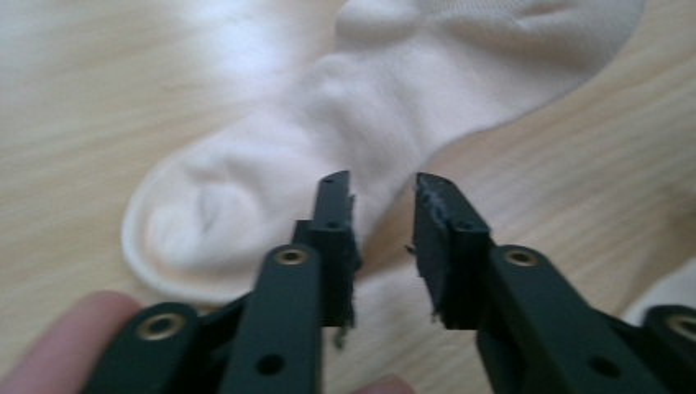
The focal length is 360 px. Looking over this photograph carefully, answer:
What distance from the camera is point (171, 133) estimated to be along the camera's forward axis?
0.540 ft

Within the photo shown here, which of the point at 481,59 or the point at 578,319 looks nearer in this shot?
the point at 578,319

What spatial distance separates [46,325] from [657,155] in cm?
26.0

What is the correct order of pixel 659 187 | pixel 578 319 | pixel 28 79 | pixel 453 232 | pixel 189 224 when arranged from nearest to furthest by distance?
pixel 578 319
pixel 453 232
pixel 189 224
pixel 659 187
pixel 28 79

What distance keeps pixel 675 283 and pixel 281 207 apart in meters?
0.15

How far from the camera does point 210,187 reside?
138mm

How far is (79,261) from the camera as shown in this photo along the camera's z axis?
0.426 ft

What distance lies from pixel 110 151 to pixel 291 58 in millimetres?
101

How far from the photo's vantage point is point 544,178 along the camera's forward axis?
0.519ft

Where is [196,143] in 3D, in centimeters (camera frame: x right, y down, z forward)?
(-6.9, -2.4, 16.2)

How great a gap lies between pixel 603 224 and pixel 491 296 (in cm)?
10.8

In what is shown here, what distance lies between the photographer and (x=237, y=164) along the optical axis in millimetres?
144

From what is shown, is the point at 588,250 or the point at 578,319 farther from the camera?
the point at 588,250

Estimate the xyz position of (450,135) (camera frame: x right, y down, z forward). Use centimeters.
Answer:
(3.8, -2.3, 13.2)

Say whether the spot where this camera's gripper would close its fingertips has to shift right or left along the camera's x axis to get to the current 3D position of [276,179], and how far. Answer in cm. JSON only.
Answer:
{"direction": "left", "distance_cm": 3.7}

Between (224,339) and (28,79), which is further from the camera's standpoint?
(28,79)

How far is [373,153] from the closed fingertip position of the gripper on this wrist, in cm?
3.4

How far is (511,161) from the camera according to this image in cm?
16.2

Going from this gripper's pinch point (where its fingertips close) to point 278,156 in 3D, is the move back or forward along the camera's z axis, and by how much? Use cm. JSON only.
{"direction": "forward", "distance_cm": 3.4}

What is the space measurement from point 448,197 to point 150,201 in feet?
0.38

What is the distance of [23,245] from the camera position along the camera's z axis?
133 mm

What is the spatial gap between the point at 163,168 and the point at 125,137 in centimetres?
3.1

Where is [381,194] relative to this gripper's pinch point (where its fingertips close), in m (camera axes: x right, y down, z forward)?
(0.003, -0.008, 0.018)

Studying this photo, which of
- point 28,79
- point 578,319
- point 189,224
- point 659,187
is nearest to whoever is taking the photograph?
point 578,319

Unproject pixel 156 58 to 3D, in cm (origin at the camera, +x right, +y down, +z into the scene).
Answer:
(-10.4, -7.6, 19.3)

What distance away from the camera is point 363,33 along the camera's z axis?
0.516ft

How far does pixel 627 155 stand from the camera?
0.17m
